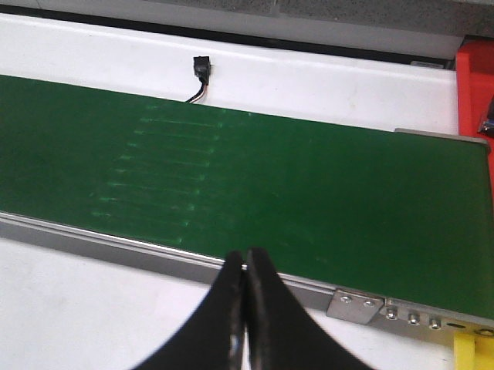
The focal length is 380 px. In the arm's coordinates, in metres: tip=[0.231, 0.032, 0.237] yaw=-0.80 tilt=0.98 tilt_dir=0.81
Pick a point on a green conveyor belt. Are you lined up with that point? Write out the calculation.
Green conveyor belt: at (380, 212)
Spot straight below the gripper: (270, 369)
Offset right in the image ≈ 0.089 m
Offset up in the image ≈ 0.107 m
Image right, in the arm's axes = (cos(yaw), sin(yaw)) = (cos(-0.80), sin(-0.80)) = (0.697, -0.717)
Image up, in the arm's axes = (-sin(yaw), cos(yaw)) = (0.717, 0.697)
Move = offset right × image right + offset up × image up = 0.089 × (0.697, -0.717) + 0.107 × (0.717, 0.697) = (0.139, 0.011) m
Target = tip + move = (0.231, 0.032) + (0.139, 0.011) = (0.370, 0.043) m
Length of the move = √(0.139² + 0.011²) = 0.139 m
Lined up (within 0.02 m)? 0.139 ≥ 0.02, so no
